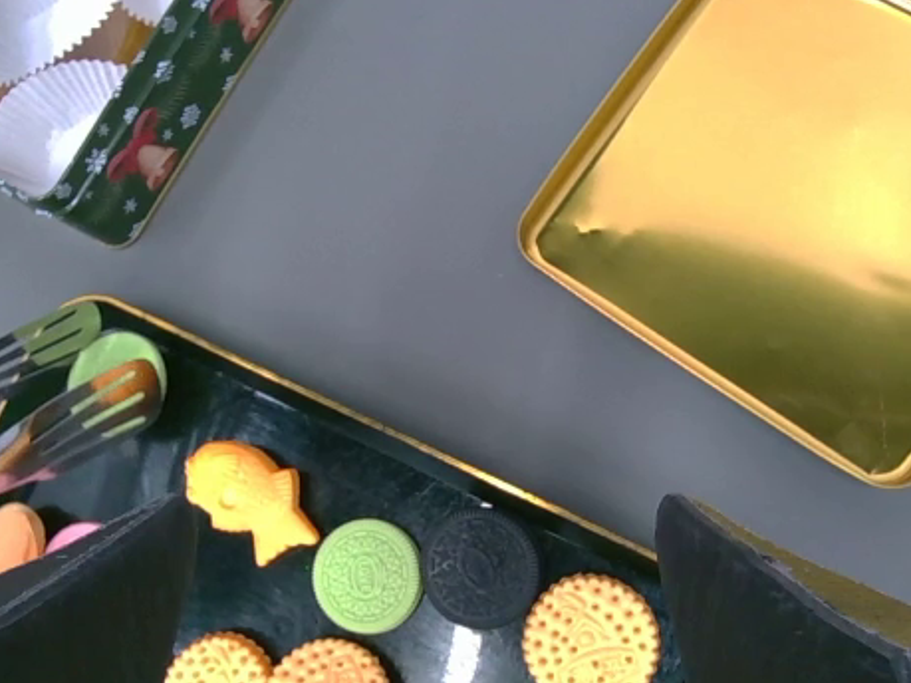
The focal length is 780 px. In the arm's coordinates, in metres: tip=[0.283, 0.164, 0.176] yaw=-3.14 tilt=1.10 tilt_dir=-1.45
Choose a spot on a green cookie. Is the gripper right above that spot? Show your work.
Green cookie: at (116, 368)
Spot straight below the gripper: (518, 545)
Offset right in the image ≈ -0.169 m
Offset up in the image ≈ 0.074 m
Image right, in the arm's axes = (cos(yaw), sin(yaw)) = (cos(-3.14), sin(-3.14)) = (-1.000, -0.002)
Image up, in the arm's axes = (-sin(yaw), cos(yaw)) = (0.002, -1.000)
Move = offset right × image right + offset up × image up = -0.169 × (-1.000, -0.002) + 0.074 × (0.002, -1.000) = (0.169, -0.074) m
Goal = tip + move = (0.283, 0.164) + (0.169, -0.074) = (0.452, 0.090) m
Length of the move = √(0.169² + (-0.074)²) = 0.184 m
Lined up (within 0.02 m)? 0.184 ≥ 0.02, so no
